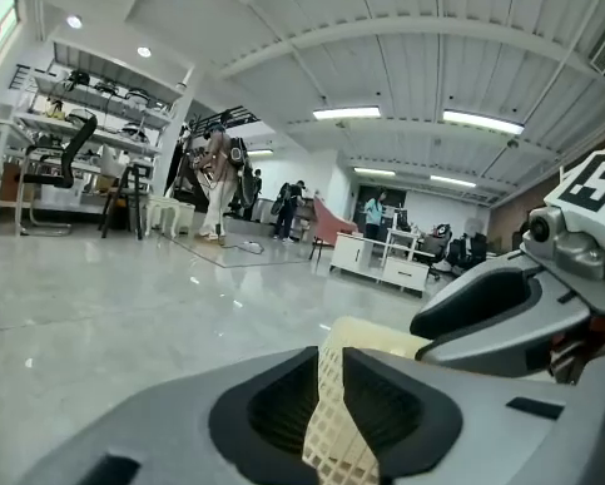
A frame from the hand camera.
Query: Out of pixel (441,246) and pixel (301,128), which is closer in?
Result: pixel (441,246)
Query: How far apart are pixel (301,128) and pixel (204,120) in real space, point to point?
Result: around 5.17 meters
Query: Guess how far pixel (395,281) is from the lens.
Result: around 1.61 meters
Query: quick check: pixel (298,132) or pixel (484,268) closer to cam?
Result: pixel (484,268)
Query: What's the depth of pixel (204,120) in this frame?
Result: around 6.75 meters
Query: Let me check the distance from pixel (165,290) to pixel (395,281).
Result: around 1.72 meters
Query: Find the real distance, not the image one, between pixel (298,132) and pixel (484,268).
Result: around 5.02 meters
